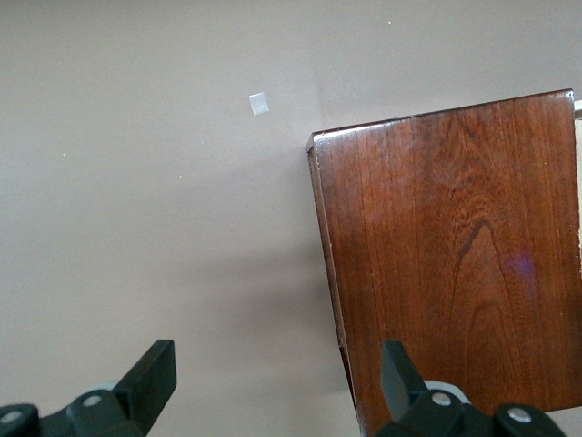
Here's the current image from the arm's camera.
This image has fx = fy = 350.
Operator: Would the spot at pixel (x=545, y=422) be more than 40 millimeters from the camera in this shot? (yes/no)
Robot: yes
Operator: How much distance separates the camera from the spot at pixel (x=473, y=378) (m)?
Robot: 0.384
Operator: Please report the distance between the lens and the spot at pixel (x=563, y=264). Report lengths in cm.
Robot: 36.5
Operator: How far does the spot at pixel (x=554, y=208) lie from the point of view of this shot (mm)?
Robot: 355
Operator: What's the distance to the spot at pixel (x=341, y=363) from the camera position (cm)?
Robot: 60.1
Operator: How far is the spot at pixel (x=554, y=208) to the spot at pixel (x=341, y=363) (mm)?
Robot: 400
